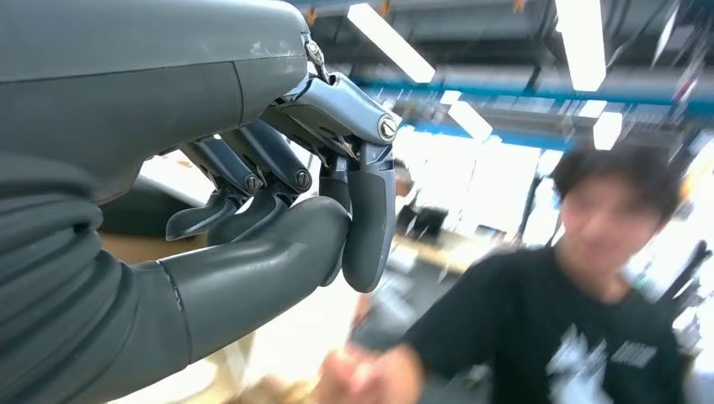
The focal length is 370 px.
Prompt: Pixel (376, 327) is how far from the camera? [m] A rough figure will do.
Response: about 2.0 m

